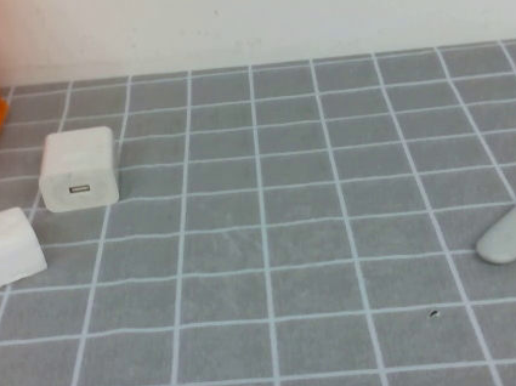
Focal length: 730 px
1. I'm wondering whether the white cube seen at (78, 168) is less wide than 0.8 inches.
no
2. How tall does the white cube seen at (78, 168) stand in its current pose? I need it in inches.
Its top is 1.1 inches up.
